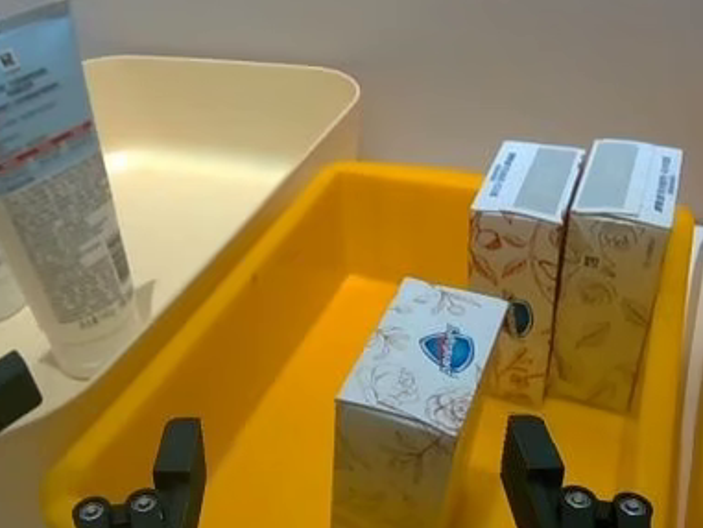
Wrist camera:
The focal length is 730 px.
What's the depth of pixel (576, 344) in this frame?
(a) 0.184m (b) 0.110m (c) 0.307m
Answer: c
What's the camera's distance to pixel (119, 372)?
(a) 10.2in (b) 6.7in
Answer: a
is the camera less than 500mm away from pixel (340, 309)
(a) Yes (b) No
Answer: a
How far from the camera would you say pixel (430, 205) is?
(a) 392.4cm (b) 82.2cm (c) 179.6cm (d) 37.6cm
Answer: d
